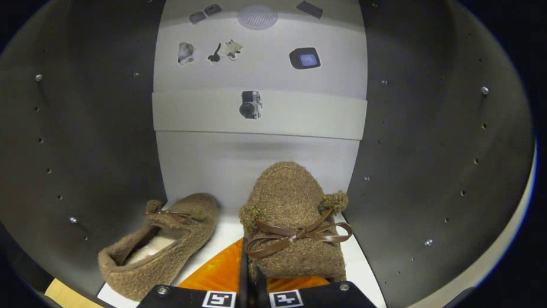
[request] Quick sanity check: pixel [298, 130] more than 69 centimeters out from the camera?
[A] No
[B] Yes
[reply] A
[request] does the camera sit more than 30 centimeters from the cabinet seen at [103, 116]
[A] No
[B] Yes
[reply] A
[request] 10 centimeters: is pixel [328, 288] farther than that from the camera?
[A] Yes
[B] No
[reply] B
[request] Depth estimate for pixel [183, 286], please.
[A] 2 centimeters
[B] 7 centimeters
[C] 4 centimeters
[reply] B
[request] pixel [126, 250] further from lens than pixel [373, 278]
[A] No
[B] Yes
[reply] A
